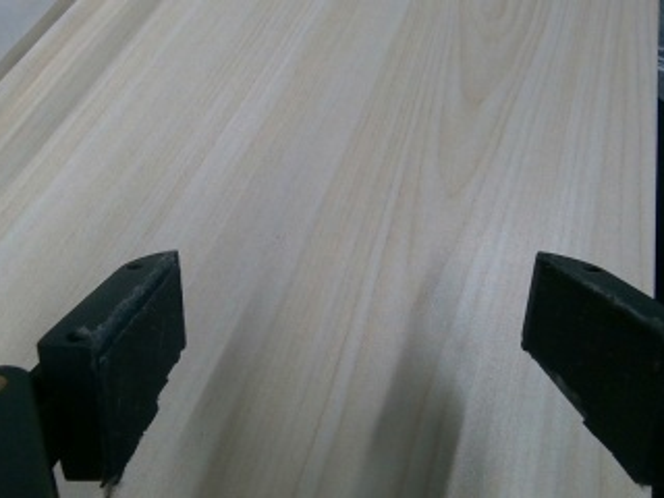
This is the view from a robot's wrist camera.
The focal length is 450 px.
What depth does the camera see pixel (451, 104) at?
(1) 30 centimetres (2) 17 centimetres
2
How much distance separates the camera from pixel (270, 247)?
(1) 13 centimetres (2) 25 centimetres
1
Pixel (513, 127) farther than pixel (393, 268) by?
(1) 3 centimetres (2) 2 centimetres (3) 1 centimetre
1
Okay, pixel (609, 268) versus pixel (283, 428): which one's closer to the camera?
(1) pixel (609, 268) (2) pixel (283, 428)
2
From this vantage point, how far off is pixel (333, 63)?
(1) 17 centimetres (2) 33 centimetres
1
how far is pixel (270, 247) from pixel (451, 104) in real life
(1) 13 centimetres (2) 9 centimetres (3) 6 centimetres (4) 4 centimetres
2
